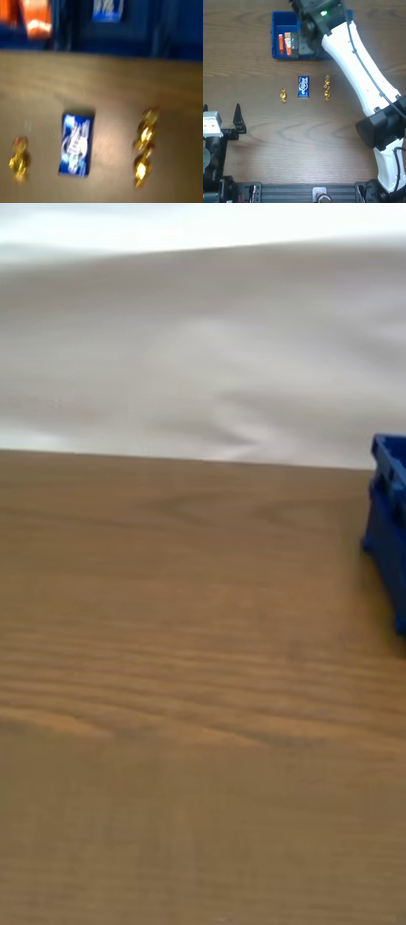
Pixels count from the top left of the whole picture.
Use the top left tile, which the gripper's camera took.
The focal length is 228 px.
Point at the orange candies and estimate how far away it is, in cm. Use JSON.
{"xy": [24, 6], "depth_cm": 24.0}
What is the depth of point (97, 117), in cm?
29.2
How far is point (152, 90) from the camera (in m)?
0.285
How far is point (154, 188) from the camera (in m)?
0.307
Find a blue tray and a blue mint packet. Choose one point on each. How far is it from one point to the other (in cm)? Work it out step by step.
Blue tray: pixel (195, 52), depth: about 26.0 cm
Blue mint packet: pixel (108, 3), depth: about 24.7 cm
Gap across the image: about 11.2 cm
Depth gap = 26.0 - 24.7 = 1.3 cm
Distance = sqrt(gap across the image^2 + depth gap^2) = sqrt(11.2^2 + 1.3^2) = 11.3 cm
